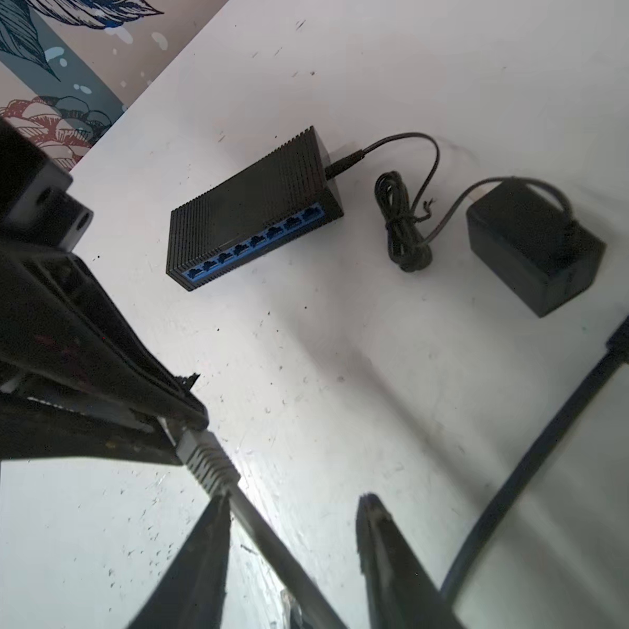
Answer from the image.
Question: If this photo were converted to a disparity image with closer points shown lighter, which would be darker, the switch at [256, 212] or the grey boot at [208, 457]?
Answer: The switch.

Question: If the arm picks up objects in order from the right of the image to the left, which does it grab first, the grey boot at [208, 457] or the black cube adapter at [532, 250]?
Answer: The black cube adapter.

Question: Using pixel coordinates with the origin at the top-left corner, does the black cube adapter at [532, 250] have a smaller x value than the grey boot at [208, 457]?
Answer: No.

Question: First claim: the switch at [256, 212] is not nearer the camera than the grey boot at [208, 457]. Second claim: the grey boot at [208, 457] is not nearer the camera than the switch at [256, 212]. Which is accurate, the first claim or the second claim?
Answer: The first claim.

